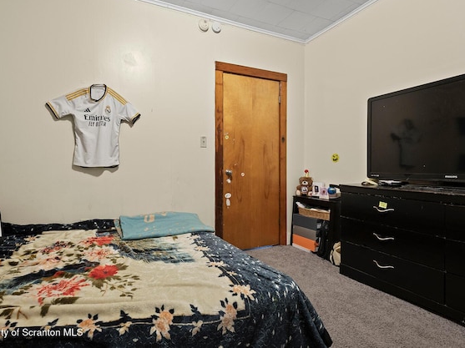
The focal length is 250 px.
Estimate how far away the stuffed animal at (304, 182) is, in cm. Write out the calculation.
Endpoints: (306, 169), (304, 195)
True span ≈ 32.7 cm
Span in the image = √((306 − 304)² + (195 − 169)²) = 26 px
Depth = focal length × true span / span in the image = 250 × 32.7 / 26 = 314.4 cm
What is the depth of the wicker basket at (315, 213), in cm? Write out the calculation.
Endpoints: (298, 210), (330, 215)
True span ≈ 36.1 cm
Span in the image = √((330 − 298)² + (215 − 210)²) = 32 px
Depth = focal length × true span / span in the image = 250 × 36.1 / 32 = 282.0 cm
